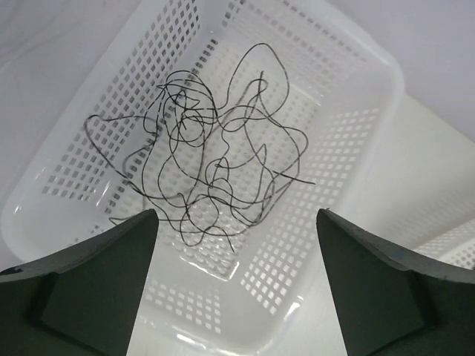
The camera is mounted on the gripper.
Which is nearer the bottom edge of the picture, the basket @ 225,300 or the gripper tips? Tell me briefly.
The basket @ 225,300 is closer to the bottom edge than the gripper tips.
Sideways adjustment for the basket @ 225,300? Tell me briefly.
Estimate: 1.4 cm to the left.
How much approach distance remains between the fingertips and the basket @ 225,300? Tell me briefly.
Something like 2.2 cm.
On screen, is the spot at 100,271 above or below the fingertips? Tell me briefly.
The spot at 100,271 appears below the fingertips in the picture.
